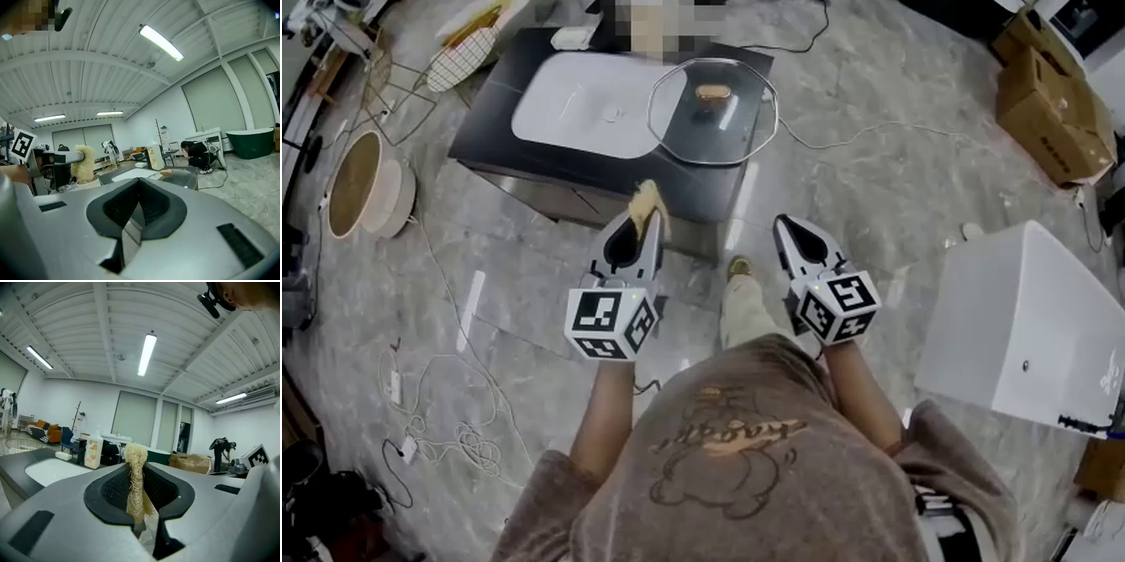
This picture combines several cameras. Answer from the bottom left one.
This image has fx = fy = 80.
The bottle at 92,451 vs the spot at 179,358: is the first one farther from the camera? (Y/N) N
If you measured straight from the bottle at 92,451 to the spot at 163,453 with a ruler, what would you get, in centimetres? 245.4
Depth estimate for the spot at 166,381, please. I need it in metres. 2.738
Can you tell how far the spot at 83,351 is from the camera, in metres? 1.654
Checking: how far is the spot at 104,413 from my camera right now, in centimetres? 300.0
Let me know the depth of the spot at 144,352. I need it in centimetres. 136.8
